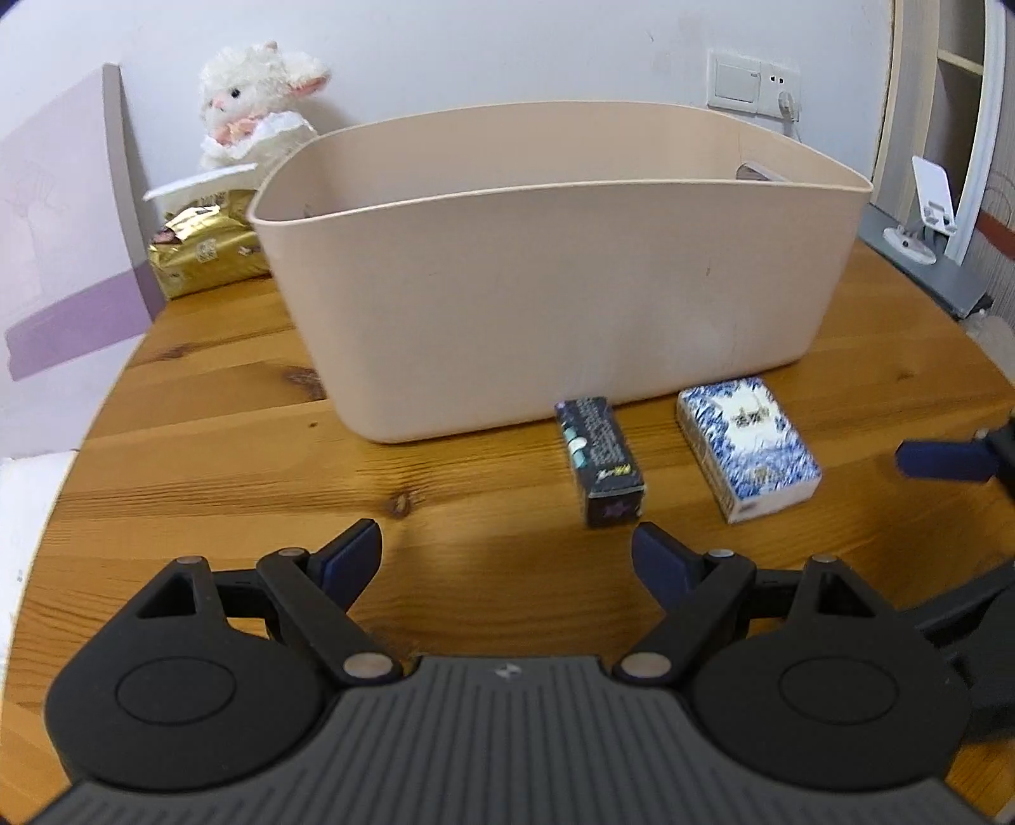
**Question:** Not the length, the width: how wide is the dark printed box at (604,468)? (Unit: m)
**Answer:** approximately 0.024 m

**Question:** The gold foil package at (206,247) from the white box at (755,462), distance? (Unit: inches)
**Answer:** approximately 17.4 in

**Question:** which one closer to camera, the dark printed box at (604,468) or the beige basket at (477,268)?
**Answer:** the beige basket

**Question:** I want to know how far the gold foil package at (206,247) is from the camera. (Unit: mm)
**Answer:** approximately 344 mm

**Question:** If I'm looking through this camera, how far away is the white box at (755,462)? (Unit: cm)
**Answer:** approximately 17.7 cm

